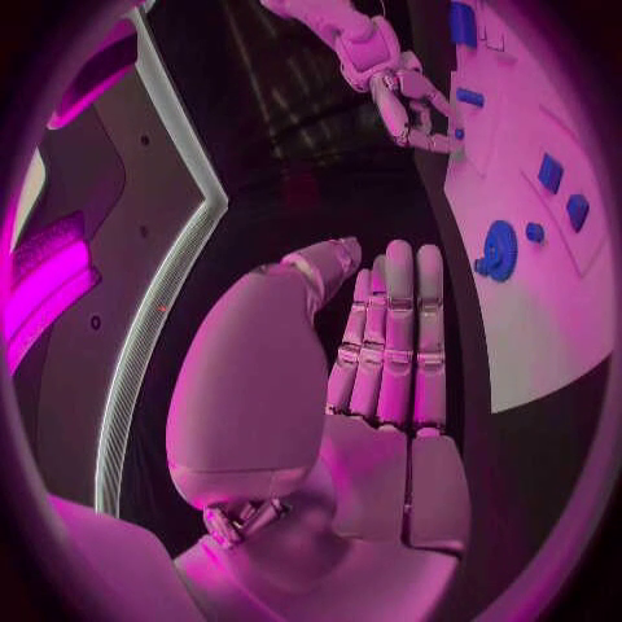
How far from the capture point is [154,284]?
84.8 cm

